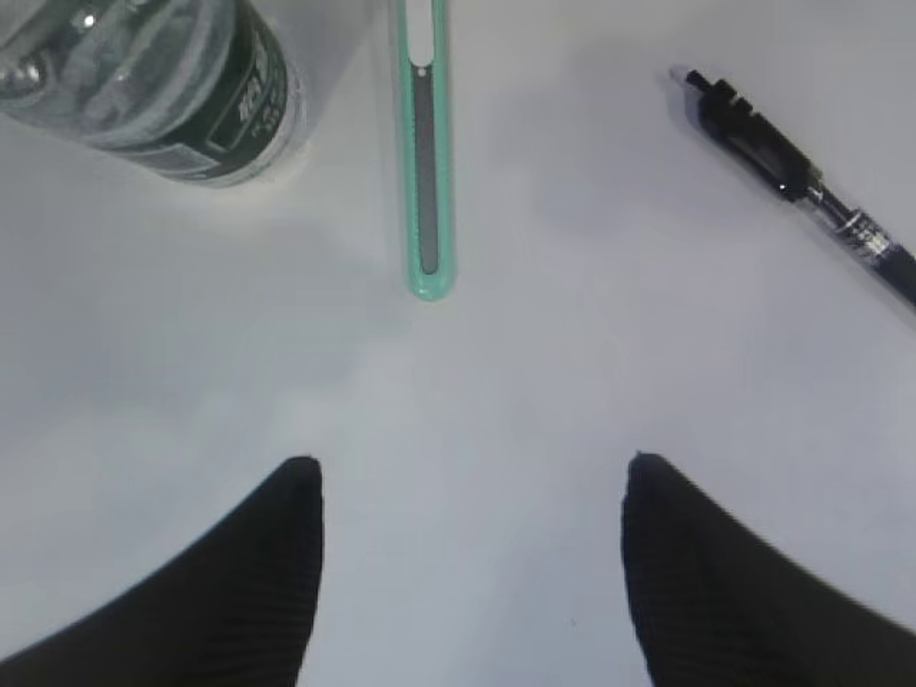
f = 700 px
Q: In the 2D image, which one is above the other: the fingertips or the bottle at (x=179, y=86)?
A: the bottle at (x=179, y=86)
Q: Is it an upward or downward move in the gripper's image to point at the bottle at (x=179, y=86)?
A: up
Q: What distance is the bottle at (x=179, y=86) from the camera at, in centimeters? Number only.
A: 15.9
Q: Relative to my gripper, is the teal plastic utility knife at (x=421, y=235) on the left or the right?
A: left
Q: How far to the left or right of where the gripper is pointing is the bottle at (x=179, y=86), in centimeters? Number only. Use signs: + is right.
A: -6.5
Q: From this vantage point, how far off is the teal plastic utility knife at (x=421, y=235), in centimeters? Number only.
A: 25.2
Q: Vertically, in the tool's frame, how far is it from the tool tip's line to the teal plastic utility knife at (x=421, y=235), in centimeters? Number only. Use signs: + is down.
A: -1.1
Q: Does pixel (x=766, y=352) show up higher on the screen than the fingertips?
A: yes
